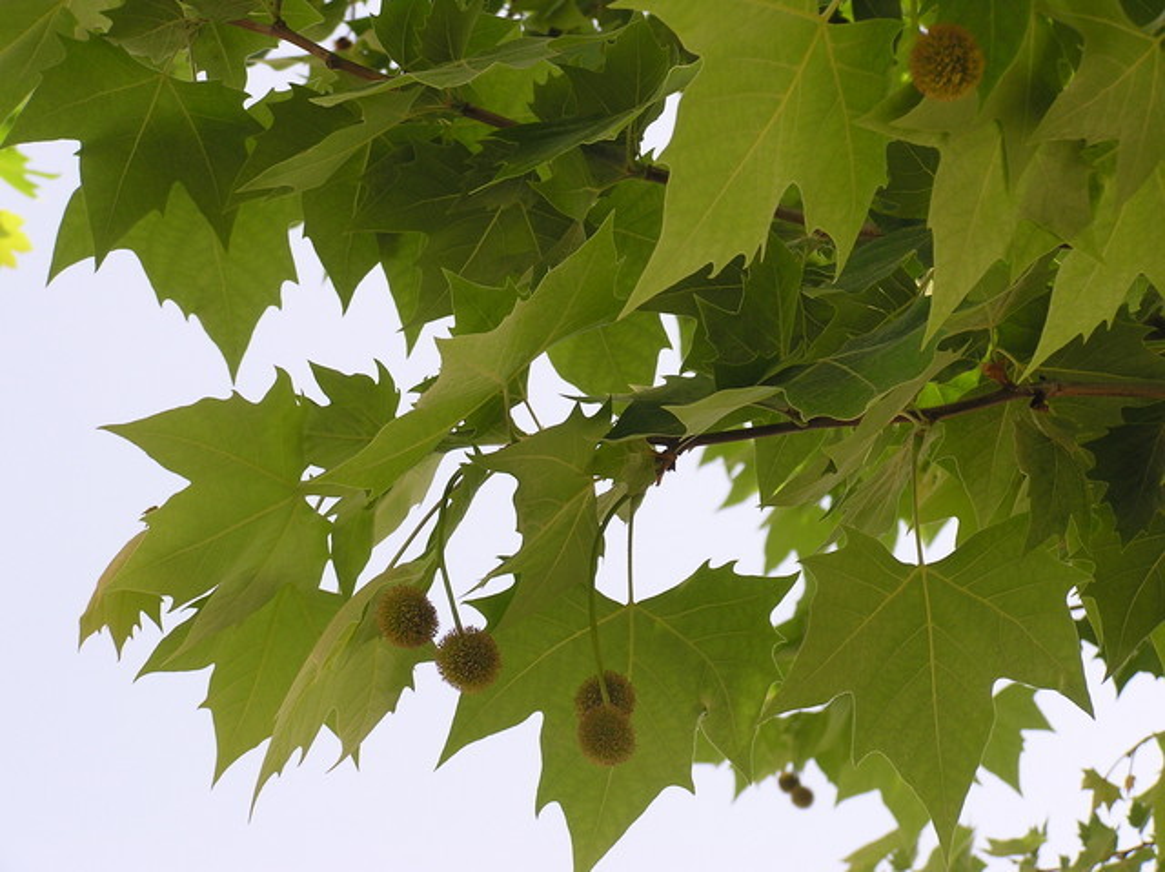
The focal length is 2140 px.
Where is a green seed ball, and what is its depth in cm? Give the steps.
Position in the image: (945, 62)
Edges: (934, 99), (956, 24)
Size in the image = √((956 − 934)² + (99 − 24)²) = 78 px
True size ≈ 2.9 cm
Distance from the camera = focal length × true size / size in the image = 2140 × 2.9 / 78 = 79.6 cm
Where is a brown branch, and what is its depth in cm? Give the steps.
Position in the image: (465, 106)
Edges: (235, 24), (874, 237)
Size in the image = √((874 − 235)² + (237 − 24)²) = 674 px
True size ≈ 33.9 cm
Distance from the camera = focal length × true size / size in the image = 2140 × 33.9 / 674 = 107.6 cm
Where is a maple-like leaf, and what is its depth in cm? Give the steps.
Position in the image: (934, 652)
Edges: (781, 710), (1083, 576)
Size in the image = √((1083 − 781)² + (710 − 576)²) = 330 px
True size ≈ 15.6 cm
Distance from the camera = focal length × true size / size in the image = 2140 × 15.6 / 330 = 101.2 cm
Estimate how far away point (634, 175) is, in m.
1.070
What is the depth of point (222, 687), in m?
1.036
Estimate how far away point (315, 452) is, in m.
1.017
